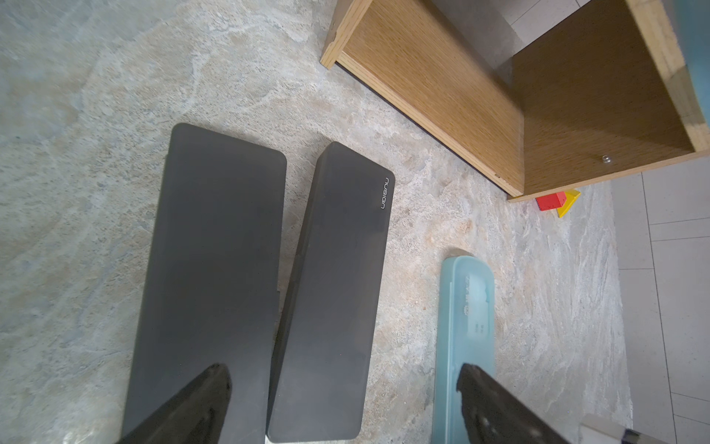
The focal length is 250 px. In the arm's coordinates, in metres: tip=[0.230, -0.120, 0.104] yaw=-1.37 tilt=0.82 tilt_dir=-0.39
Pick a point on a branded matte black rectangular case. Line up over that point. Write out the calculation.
Branded matte black rectangular case: pixel (326, 327)
Spot straight below the gripper: (285, 336)
Error right in the image ~ 0.029 m
Error up in the image ~ 0.003 m
Image right, in the arm's axes = (cos(yaw), sin(yaw)) = (cos(-1.37), sin(-1.37)) = (0.199, -0.980)
Image up, in the arm's axes = (-sin(yaw), cos(yaw)) = (0.980, 0.199)
Move = error right * image right + error up * image up = 0.029 * (0.199, -0.980) + 0.003 * (0.980, 0.199) = (0.009, -0.028) m
Goal = tip + move = (0.230, -0.120) + (0.009, -0.028) = (0.239, -0.148) m
Length of the move = sqrt(0.009**2 + (-0.028)**2) = 0.029 m
Lined up before the move (within 0.02 m)? 0.029 >= 0.02, so no
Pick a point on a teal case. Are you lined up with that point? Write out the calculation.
Teal case: pixel (464, 330)
Spot straight below the gripper: (285, 336)
Error right in the image ~ 0.185 m
Error up in the image ~ -0.014 m (measured in the arm's xy plane; from this camera angle, the point appears above the landing spot)
Image right, in the arm's axes = (cos(yaw), sin(yaw)) = (cos(-1.37), sin(-1.37)) = (0.199, -0.980)
Image up, in the arm's axes = (-sin(yaw), cos(yaw)) = (0.980, 0.199)
Move = error right * image right + error up * image up = 0.185 * (0.199, -0.980) + (-0.014) * (0.980, 0.199) = (0.023, -0.184) m
Goal = tip + move = (0.230, -0.120) + (0.023, -0.184) = (0.253, -0.304) m
Length of the move = sqrt(0.023**2 + (-0.184)**2) = 0.185 m
Lined up (within 0.02 m)? 0.185 >= 0.02, so no
